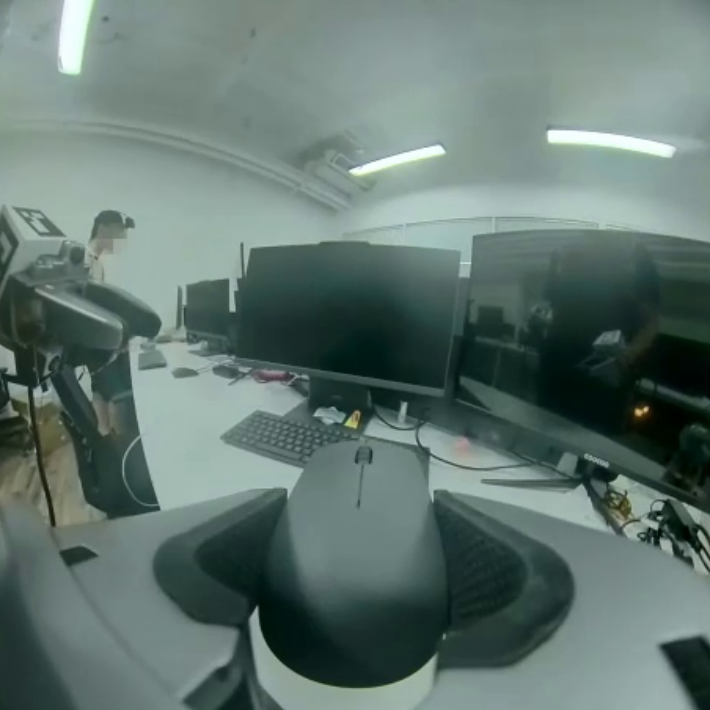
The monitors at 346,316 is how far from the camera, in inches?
20.9 inches

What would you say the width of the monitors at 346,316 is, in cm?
33.2 centimeters

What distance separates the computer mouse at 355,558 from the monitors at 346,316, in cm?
50.0 centimeters

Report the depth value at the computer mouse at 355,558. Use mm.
73 millimeters

